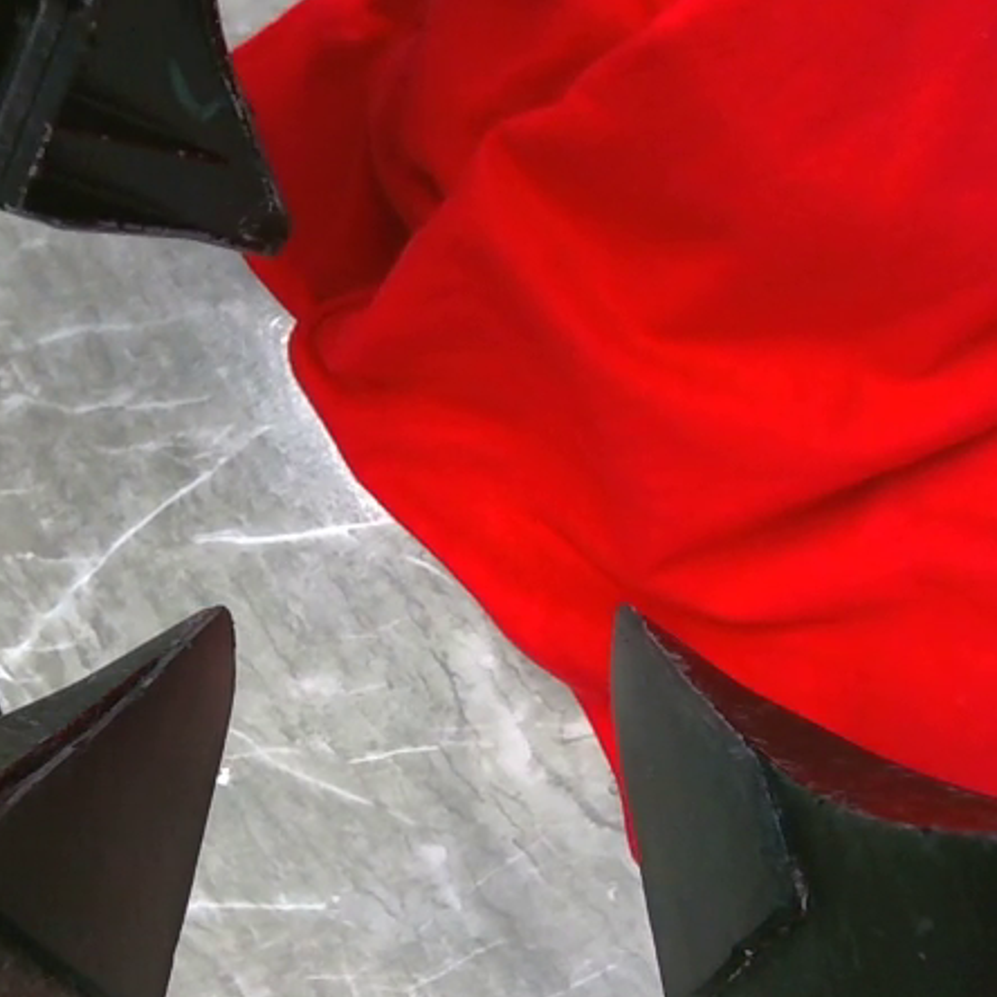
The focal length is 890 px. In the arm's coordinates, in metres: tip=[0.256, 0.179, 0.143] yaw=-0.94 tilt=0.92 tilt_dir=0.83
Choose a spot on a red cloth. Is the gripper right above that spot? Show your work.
Red cloth: pixel (717, 306)
Spot straight below the gripper: (527, 591)
Gap right in the image: about 0.051 m
Gap up in the image: about 0.066 m
Image right, in the arm's axes = (cos(yaw), sin(yaw)) = (cos(-0.94), sin(-0.94)) = (0.590, -0.808)
Image up, in the arm's axes = (-sin(yaw), cos(yaw)) = (0.808, 0.590)
Move = gap right * image right + gap up * image up = 0.051 * (0.590, -0.808) + 0.066 * (0.808, 0.590) = (0.083, -0.002) m
Target = tip + move = (0.256, 0.179) + (0.083, -0.002) = (0.339, 0.177) m
Length of the move = sqrt(0.083^2 + (-0.002)^2) = 0.083 m
Lined up (within 0.02 m)? 0.083 >= 0.02, so no
